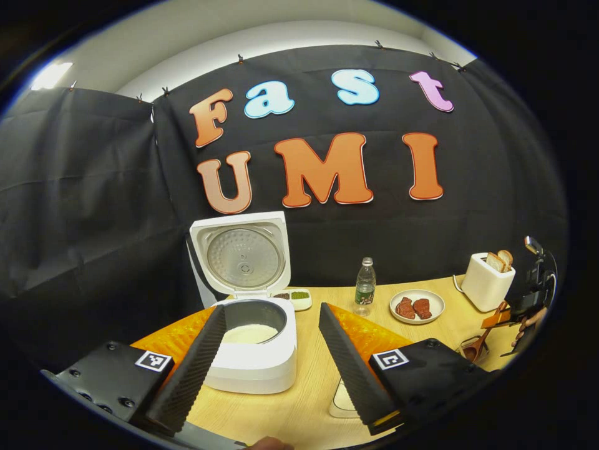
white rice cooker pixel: (254, 365)
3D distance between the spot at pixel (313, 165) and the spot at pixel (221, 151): 45.8 centimetres.
